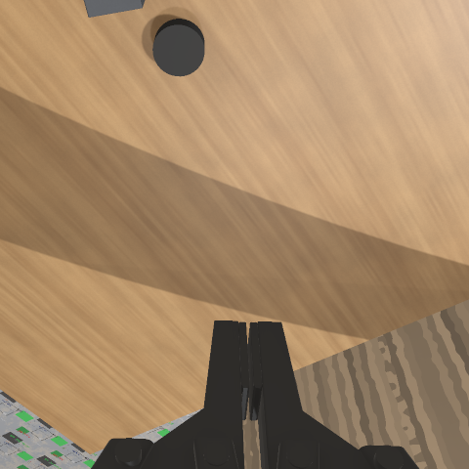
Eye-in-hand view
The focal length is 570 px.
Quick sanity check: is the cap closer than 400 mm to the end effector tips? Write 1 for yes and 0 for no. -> 1
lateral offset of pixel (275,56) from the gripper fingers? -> Right by 27 mm
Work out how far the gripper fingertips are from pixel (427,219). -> 290 mm
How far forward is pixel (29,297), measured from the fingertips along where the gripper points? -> 213 mm
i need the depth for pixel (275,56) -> 316 mm
